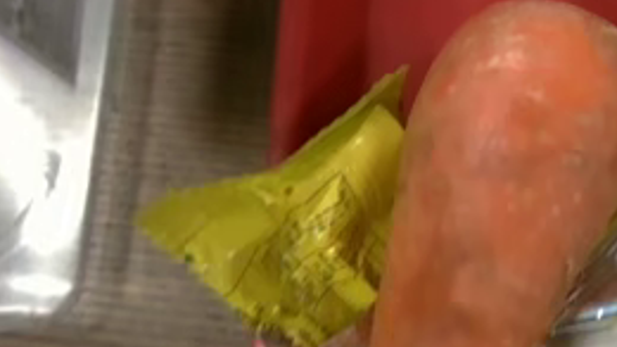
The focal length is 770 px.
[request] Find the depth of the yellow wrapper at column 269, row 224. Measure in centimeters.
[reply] 13.3
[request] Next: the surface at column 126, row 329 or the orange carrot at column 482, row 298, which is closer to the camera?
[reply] orange carrot at column 482, row 298
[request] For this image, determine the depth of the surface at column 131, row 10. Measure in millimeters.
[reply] 178
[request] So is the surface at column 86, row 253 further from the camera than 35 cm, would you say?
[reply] nope
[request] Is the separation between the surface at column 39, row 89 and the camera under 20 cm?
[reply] yep
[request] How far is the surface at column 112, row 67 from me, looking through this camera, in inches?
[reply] 7.0
